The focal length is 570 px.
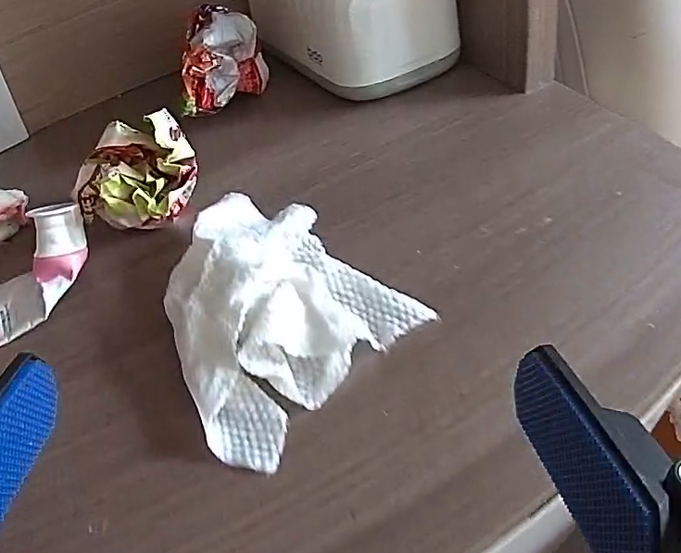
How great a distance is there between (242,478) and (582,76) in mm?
525

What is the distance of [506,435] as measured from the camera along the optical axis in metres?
0.21

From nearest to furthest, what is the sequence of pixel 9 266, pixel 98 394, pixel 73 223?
pixel 98 394
pixel 73 223
pixel 9 266

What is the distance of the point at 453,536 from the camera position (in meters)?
0.18

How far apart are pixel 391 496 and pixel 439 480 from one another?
0.02m

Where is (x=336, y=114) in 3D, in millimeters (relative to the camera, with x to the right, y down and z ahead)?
(-2, -110, 378)

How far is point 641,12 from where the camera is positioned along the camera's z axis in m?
0.47

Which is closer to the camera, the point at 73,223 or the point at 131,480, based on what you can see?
the point at 131,480

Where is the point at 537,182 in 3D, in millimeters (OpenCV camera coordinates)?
(112, -50, 305)

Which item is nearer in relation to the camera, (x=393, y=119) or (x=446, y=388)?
(x=446, y=388)

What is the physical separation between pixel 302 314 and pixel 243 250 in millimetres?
45

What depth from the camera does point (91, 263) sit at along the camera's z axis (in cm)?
29.8

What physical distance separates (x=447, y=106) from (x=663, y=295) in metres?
0.20

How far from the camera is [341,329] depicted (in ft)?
0.77

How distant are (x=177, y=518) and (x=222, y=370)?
0.206ft

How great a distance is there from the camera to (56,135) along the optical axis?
0.41 m

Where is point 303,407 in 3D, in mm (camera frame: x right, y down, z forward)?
(-14, 53, 225)

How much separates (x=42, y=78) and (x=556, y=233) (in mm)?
396

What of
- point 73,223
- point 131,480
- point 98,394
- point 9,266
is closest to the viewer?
point 131,480

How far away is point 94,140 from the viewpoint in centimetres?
39.5

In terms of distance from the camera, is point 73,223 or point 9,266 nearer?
point 73,223

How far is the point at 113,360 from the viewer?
0.818 feet

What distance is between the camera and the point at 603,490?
3.09 inches
